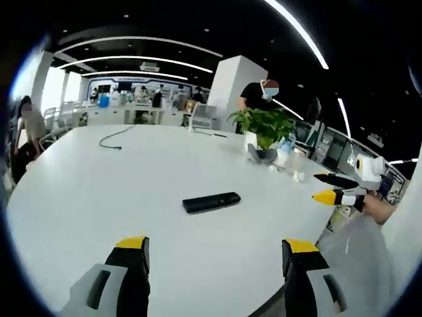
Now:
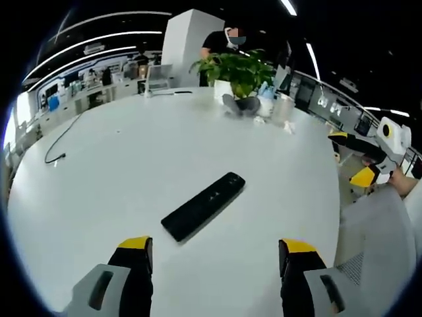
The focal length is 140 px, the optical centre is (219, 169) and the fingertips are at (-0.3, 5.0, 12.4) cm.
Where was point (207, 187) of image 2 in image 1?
[216, 194]
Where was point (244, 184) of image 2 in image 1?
[240, 200]
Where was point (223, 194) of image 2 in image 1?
[225, 202]
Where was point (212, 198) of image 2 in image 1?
[217, 200]
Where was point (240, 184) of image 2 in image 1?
[237, 200]
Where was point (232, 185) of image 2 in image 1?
[232, 198]
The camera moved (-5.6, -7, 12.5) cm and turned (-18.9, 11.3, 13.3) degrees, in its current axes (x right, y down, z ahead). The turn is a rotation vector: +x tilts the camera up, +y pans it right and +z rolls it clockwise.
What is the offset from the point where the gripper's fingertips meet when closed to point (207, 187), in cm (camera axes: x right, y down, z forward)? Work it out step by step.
In image 1: (216, 194)
Lens distortion: small
Corrected for the turn = (216, 194) rotated by (18.9, -11.3, -13.3) degrees = (189, 151)
Parallax in y = 151 - 187 = -36 px
Pixels from centre = 151 - 169 = -18 px
Depth = (focal length × move down - pixels from centre × move ahead) / parallax = (140 × (-7) - (-18) × 12.5) / (-36) = (-980 - (-225)) / (-36) = -755 / (-36) = 21.0 cm
Right of the camera = (x - centre x) × depth / focal length = (207 - 219) × 21.0 / 140 = -1.8 cm
Down from the camera = (y - centre y) × depth / focal length = (187 - 169) × 21.0 / 140 = 2.7 cm
Offset = (right, down, depth) - fingertips = (-1.8, 2.7, 21.0) - (-0.3, 5.0, 12.4) = (-1.5, -2.3, 8.6) cm
Between the fingers? no
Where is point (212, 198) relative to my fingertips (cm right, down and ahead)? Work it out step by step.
In image 1: (217, 200)
Lens distortion: small
Corrected for the turn = (217, 200) rotated by (18.9, -11.3, -13.3) degrees = (191, 157)
Parallax in y = 157 - 198 = -41 px
Pixels from centre = 157 - 169 = -12 px
Depth = (focal length × move down - pixels from centre × move ahead) / parallax = (140 × (-7) - (-12) × 12.5) / (-41) = (-980 - (-150)) / (-41) = -830 / (-41) = 20.2 cm
Right of the camera = (x - centre x) × depth / focal length = (212 - 219) × 20.2 / 140 = -1.0 cm
Down from the camera = (y - centre y) × depth / focal length = (198 - 169) × 20.2 / 140 = 4.2 cm
Offset = (right, down, depth) - fingertips = (-1.0, 4.2, 20.2) - (-0.3, 5.0, 12.4) = (-0.7, -0.8, 7.8) cm
Between the fingers? no
